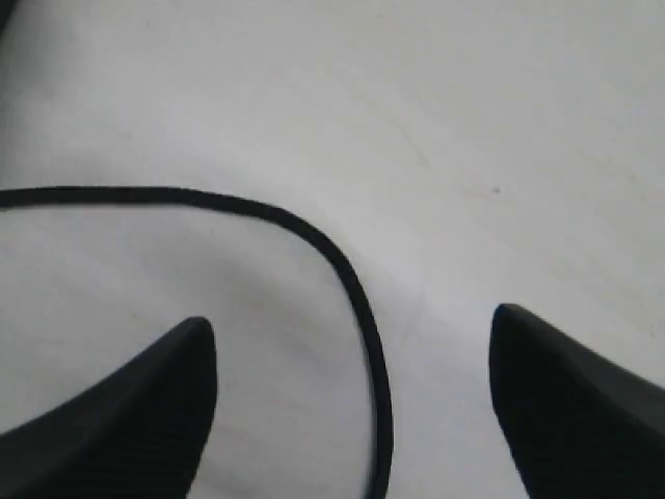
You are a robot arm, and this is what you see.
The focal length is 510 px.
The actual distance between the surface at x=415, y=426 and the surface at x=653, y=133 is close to 7.4 inches.
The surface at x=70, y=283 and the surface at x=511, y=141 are 8.0 inches apart.
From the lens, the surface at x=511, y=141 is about 9.7 inches away.
